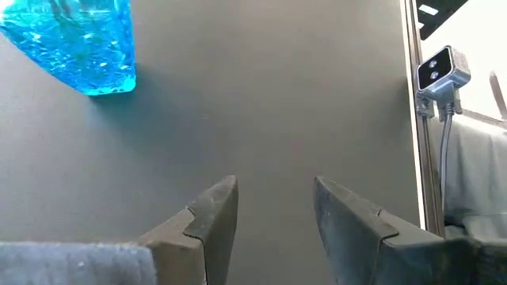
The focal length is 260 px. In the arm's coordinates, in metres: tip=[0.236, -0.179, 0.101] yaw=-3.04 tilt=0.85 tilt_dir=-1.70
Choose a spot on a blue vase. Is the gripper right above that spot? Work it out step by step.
Blue vase: at (71, 34)
Going straight down, the gripper lands at: (234, 229)
Offset right in the image ~ -0.114 m
Offset up in the image ~ 0.093 m
Image right, in the arm's axes = (cos(yaw), sin(yaw)) = (cos(-3.04), sin(-3.04)) = (-0.995, -0.101)
Image up, in the arm's axes = (-sin(yaw), cos(yaw)) = (0.101, -0.995)
Move = offset right * image right + offset up * image up = -0.114 * (-0.995, -0.101) + 0.093 * (0.101, -0.995) = (0.123, -0.081) m
New position = tip + move = (0.236, -0.179) + (0.123, -0.081) = (0.359, -0.260) m
Length of the move = sqrt(0.123**2 + (-0.081)**2) = 0.147 m
Lined up (within 0.02 m)? 0.147 >= 0.02, so no
